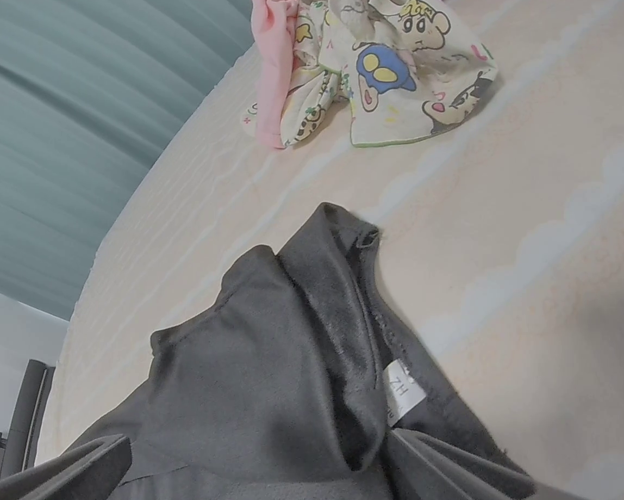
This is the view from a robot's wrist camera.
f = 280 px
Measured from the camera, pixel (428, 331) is 11.2 centimetres away.
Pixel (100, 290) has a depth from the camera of 63.6 centimetres.
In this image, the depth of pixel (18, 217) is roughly 122.6 centimetres.
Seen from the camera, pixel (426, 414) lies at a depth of 9.4 centimetres.
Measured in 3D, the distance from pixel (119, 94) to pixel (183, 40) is 41.2 centimetres.
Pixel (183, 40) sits 110.1 centimetres from the camera.
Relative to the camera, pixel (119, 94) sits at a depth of 113.1 centimetres.
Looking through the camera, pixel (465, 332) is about 10.3 centimetres away.
